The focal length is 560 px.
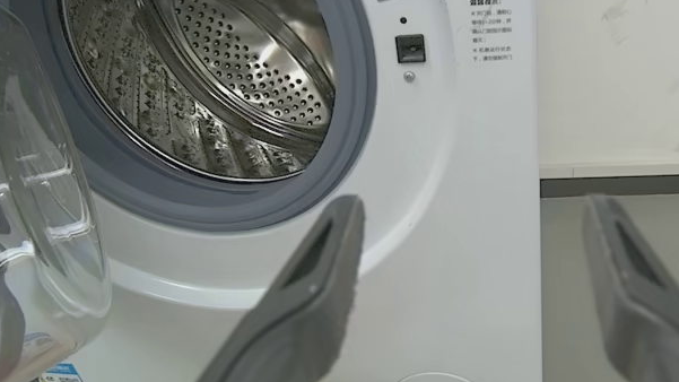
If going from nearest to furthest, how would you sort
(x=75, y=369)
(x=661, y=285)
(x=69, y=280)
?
(x=661, y=285)
(x=69, y=280)
(x=75, y=369)

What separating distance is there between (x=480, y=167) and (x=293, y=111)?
50.3 centimetres

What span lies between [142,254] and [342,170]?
0.24 metres

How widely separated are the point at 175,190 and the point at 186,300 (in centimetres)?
11.4

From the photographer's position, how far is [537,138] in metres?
0.42

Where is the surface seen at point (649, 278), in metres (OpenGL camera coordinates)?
(0.049, -0.014, -0.083)

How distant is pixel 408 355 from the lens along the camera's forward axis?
0.58m

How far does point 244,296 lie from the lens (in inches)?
23.83

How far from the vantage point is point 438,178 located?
46.9 cm

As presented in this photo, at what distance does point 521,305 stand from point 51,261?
0.38 m

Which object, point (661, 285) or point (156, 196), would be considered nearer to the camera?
point (661, 285)

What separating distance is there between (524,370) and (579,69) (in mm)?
607

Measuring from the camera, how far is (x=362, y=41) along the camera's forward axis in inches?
17.53

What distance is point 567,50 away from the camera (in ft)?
3.05

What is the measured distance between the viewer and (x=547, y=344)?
75.3 centimetres

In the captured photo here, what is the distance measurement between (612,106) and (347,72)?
0.70m

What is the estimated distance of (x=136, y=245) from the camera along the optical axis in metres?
0.62

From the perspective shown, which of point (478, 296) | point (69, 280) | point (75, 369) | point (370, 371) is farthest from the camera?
point (75, 369)

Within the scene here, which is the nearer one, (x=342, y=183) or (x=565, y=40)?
(x=342, y=183)

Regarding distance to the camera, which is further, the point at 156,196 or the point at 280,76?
the point at 280,76

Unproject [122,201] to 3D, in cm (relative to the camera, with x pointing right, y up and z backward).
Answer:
(-20.6, -1.0, -60.0)

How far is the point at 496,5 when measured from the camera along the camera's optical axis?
38.4 cm

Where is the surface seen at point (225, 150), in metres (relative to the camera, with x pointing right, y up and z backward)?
(-0.152, 0.056, -0.815)
